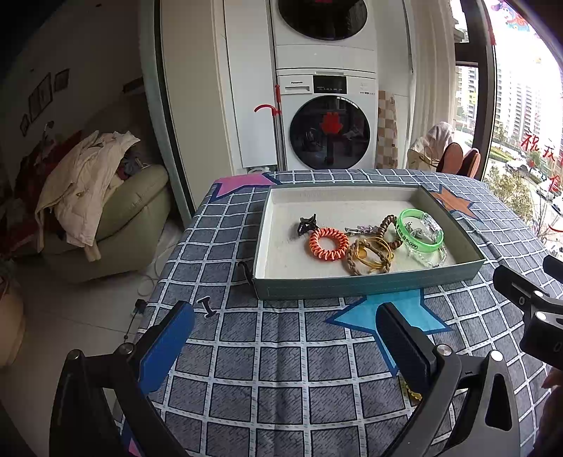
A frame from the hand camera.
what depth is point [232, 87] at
98.5 centimetres
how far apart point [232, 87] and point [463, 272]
131.0 centimetres
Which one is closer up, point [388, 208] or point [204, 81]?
Point [388, 208]
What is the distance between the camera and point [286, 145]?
120.4 centimetres
